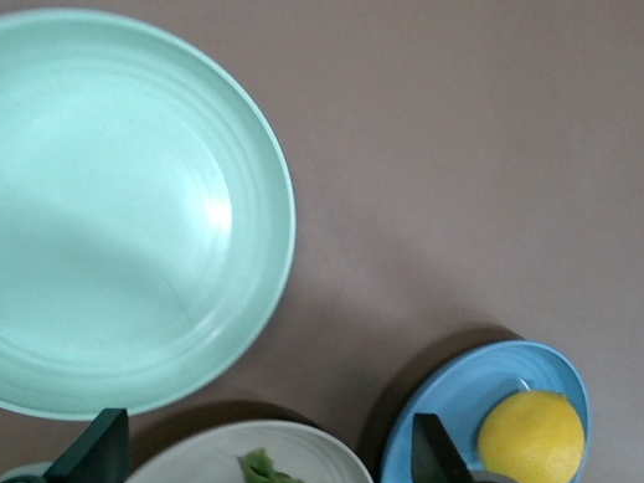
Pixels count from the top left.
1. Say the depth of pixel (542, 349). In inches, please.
around 14.2 inches
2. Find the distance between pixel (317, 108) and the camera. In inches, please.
around 11.4 inches
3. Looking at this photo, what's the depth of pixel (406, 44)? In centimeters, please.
around 30.5 centimeters
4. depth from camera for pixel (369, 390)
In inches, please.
around 13.2 inches
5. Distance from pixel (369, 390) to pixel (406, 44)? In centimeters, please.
around 23.0 centimeters
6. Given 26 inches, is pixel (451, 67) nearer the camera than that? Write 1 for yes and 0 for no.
1
